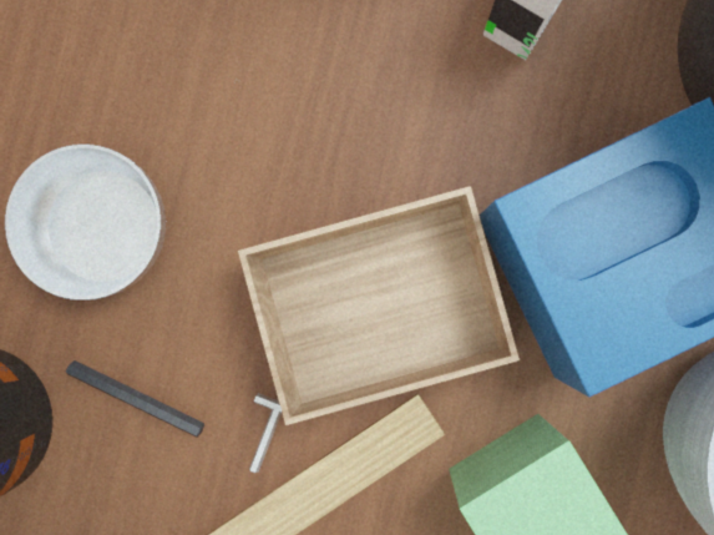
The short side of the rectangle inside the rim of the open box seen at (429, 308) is 79 mm.
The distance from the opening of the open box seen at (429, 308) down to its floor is 34 mm.
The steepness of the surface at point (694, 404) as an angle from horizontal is 85 deg.
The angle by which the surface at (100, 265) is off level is 0 deg.
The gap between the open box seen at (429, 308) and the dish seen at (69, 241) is 44 mm.
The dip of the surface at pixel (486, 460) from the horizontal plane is 90 deg.
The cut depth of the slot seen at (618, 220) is 9 mm.
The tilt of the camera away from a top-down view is 5 deg.
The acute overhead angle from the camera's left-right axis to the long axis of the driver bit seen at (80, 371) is 26 deg.
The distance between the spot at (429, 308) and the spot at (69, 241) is 193 mm.
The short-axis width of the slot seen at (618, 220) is 35 mm.
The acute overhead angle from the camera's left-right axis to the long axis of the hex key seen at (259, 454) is 69 deg.
